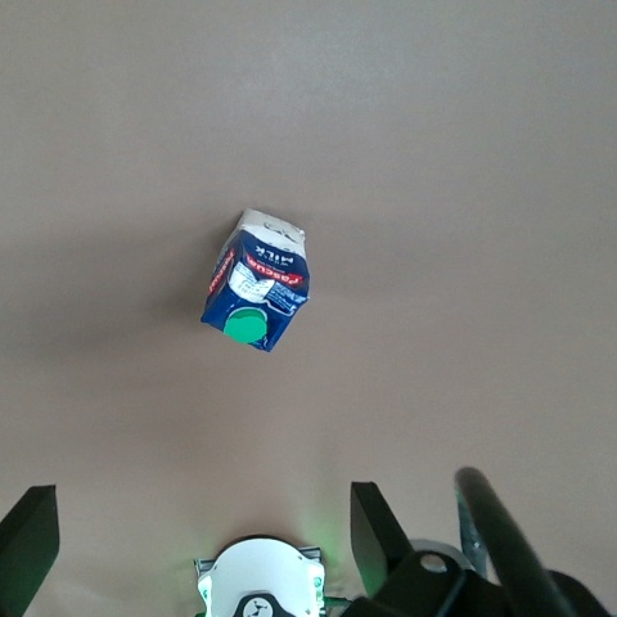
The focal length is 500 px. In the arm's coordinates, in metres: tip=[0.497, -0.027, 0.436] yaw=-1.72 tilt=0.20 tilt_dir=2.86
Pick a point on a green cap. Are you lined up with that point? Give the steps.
Green cap: at (247, 324)
Spot straight below the gripper: (228, 291)
Offset right in the picture ≈ 0.014 m
Offset up in the picture ≈ -0.027 m
Picture right, in the arm's axes = (cos(yaw), sin(yaw)) = (cos(-1.72), sin(-1.72)) = (-0.149, -0.989)
Picture up, in the arm's axes = (-sin(yaw), cos(yaw)) = (0.989, -0.149)
Move = offset right * picture right + offset up * picture up = 0.014 * (-0.149, -0.989) + (-0.027) * (0.989, -0.149) = (-0.029, -0.010) m
Target = tip + move = (0.497, -0.027) + (-0.029, -0.010) = (0.468, -0.037) m
Distance to move = sqrt((-0.029)^2 + (-0.010)^2) = 0.031 m
Lined up (within 0.02 m)? 0.031 >= 0.02, so no
